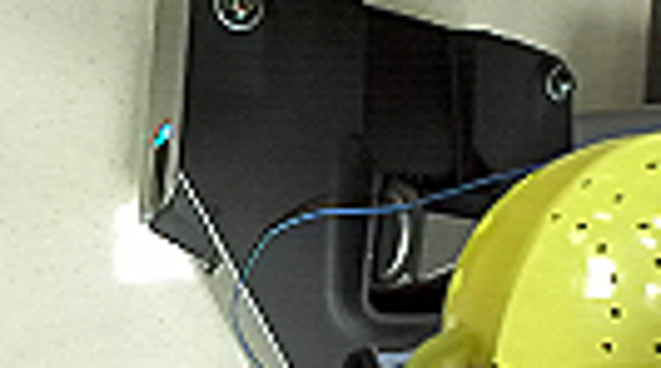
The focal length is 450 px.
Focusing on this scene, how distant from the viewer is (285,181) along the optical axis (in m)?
0.547

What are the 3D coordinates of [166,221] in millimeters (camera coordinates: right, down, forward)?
(-196, 45, 542)

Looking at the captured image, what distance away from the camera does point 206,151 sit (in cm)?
51.3

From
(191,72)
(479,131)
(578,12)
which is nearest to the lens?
(191,72)

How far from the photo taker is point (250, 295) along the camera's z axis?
52.1 centimetres

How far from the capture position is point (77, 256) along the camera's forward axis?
0.744m

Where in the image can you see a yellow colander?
(613, 276)

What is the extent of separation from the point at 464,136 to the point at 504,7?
1.815 ft

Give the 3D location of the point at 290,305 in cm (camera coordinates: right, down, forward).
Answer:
(-4.7, 14.3, 53.3)

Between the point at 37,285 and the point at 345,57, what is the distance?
0.608 meters

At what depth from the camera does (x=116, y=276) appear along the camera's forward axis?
0.769 metres

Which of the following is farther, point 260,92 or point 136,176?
point 136,176

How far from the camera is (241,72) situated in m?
0.526

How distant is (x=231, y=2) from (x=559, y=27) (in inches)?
38.23

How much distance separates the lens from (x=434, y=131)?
0.687 metres

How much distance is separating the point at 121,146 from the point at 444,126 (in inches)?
20.71

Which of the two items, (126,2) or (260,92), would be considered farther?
(126,2)

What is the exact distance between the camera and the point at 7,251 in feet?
2.326
